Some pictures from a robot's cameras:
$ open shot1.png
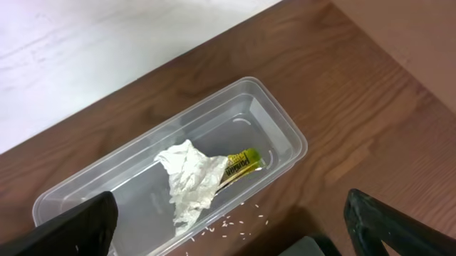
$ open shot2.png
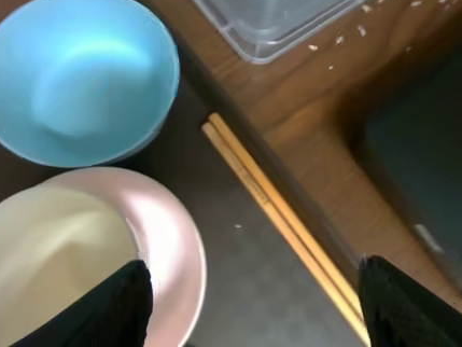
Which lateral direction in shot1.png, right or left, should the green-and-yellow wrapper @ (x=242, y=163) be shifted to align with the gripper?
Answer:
left
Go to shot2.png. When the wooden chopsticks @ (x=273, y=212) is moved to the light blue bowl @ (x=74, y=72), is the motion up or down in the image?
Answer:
up
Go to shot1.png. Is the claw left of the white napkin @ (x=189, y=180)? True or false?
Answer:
False
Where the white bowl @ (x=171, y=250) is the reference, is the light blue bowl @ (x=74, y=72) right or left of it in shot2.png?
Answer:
left
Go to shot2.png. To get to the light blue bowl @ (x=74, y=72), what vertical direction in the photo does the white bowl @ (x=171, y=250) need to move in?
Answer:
up
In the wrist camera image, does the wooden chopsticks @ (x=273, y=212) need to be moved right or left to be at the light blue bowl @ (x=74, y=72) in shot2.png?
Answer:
left
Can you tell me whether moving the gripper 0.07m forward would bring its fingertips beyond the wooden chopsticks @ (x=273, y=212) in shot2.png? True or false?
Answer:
False
